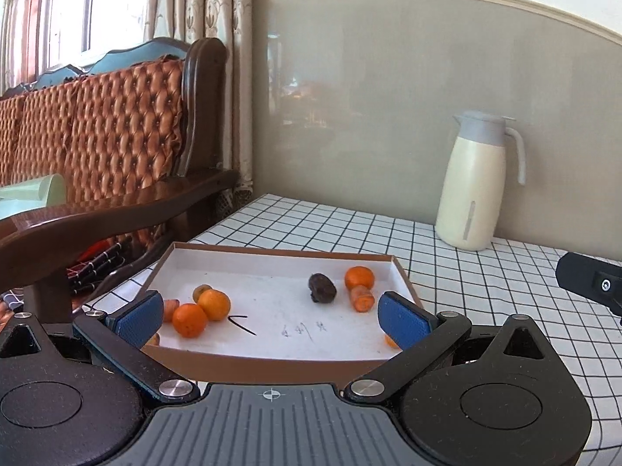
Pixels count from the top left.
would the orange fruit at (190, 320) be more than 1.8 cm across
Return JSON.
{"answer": true}
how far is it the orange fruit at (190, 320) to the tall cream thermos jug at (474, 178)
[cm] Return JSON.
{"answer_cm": 53.2}
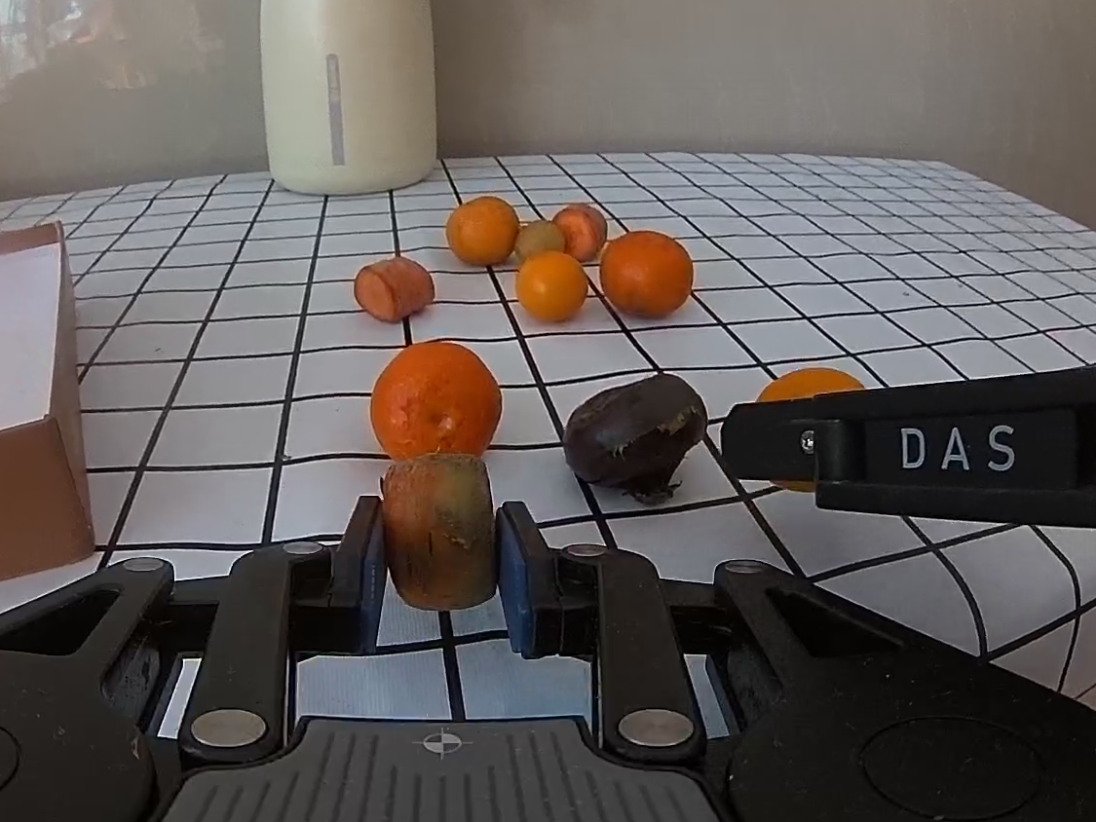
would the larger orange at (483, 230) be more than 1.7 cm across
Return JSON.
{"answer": true}
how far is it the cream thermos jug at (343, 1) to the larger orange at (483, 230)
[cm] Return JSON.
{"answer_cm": 21.7}
